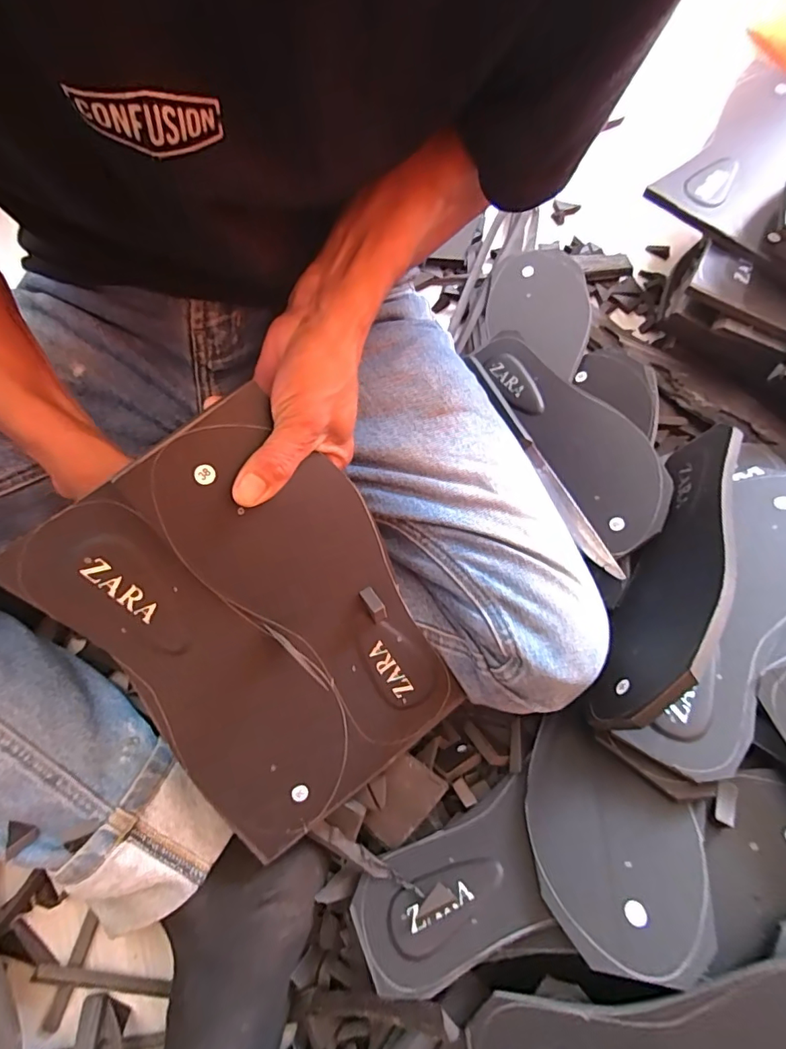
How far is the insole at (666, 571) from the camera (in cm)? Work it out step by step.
Opposite edges: (735, 428), (626, 730)
True size: about 22.3 cm
Size in pixels = sqrt((735 - 626)^2 + (730 - 428)^2) = 321 px
Focal length: about 490 px
Depth = focal length * true size / size in pixels = 490 * 22.3 / 321 = 34.0 cm
